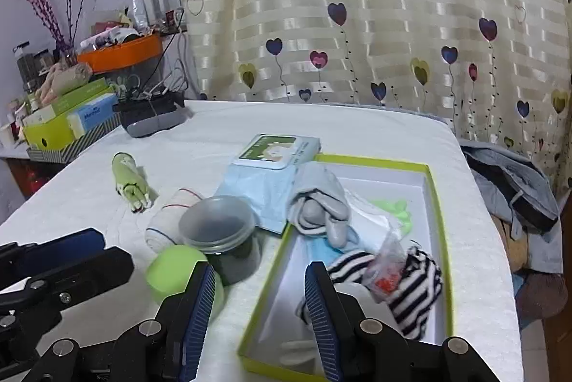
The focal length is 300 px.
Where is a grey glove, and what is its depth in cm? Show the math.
Location: (319, 208)
Endpoints: (291, 195), (350, 212)
Size in the image = √((350 − 291)² + (212 − 195)²) = 61 px
Actual size ≈ 5.6 cm
Depth = focal length × actual size / size in the image = 300 × 5.6 / 61 = 27.5 cm
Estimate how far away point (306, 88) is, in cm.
78.0
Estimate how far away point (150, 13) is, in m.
0.86
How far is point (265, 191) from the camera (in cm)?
30.3
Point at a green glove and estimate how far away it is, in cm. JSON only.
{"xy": [131, 186], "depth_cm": 36.8}
